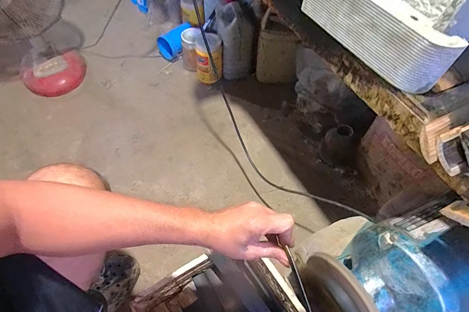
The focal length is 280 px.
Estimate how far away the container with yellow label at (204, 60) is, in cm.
102.7
